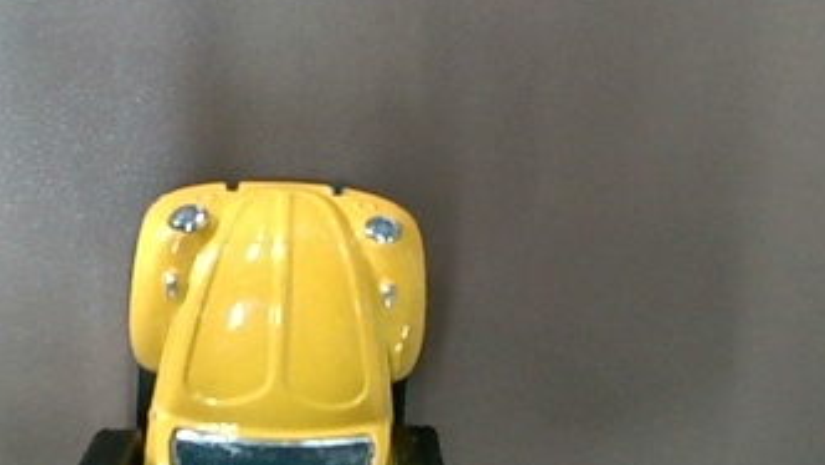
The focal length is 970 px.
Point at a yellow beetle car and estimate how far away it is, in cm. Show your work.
Pixel: (279, 292)
Edges: (148, 439), (392, 446)
Apparent size = √((392 − 148)² + (446 − 439)²) = 244 px
True size ≈ 3.5 cm
Depth = focal length × true size / apparent size = 970 × 3.5 / 244 = 13.9 cm
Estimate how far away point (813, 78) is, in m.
0.168
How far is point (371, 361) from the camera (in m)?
0.141
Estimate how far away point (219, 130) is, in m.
0.160
